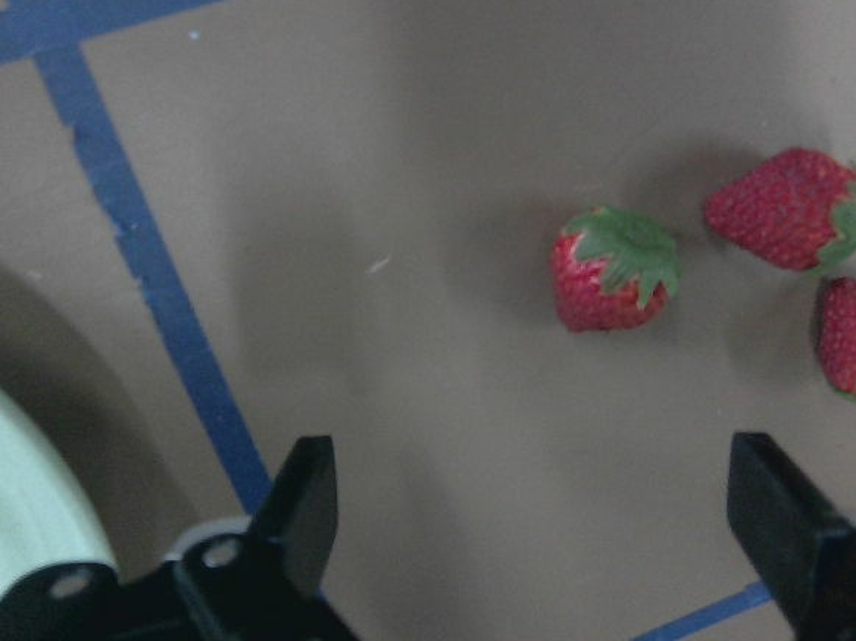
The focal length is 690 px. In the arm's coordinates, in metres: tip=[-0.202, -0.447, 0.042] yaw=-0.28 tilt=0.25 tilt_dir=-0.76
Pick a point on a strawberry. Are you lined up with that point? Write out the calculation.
Strawberry: at (615, 269)
Going straight down, the gripper lands at: (496, 381)
Error right in the picture ≈ 0.023 m
Error up in the picture ≈ 0.039 m
Picture right, in the arm's axes = (cos(yaw), sin(yaw)) = (cos(-0.28), sin(-0.28)) = (0.961, -0.276)
Picture up, in the arm's axes = (-sin(yaw), cos(yaw)) = (0.276, 0.961)
Move = error right × picture right + error up × picture up = 0.023 × (0.961, -0.276) + 0.039 × (0.276, 0.961) = (0.033, 0.031) m
Goal = tip + move = (-0.202, -0.447) + (0.033, 0.031) = (-0.169, -0.416) m
Length of the move = √(0.033² + 0.031²) = 0.045 m
Lined up (within 0.02 m)? 0.045 ≥ 0.02, so no
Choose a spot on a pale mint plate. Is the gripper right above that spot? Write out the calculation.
Pale mint plate: at (50, 524)
Going straight down, the gripper lands at: (496, 381)
Error right in the picture ≈ -0.112 m
Error up in the picture ≈ -0.017 m
Picture right, in the arm's axes = (cos(yaw), sin(yaw)) = (cos(-0.28), sin(-0.28)) = (0.961, -0.276)
Picture up, in the arm's axes = (-sin(yaw), cos(yaw)) = (0.276, 0.961)
Move = error right × picture right + error up × picture up = -0.112 × (0.961, -0.276) + (-0.017) × (0.276, 0.961) = (-0.112, 0.015) m
Goal = tip + move = (-0.202, -0.447) + (-0.112, 0.015) = (-0.314, -0.432) m
Length of the move = √((-0.112)² + 0.015²) = 0.113 m
Lined up (within 0.02 m)? 0.113 ≥ 0.02, so no
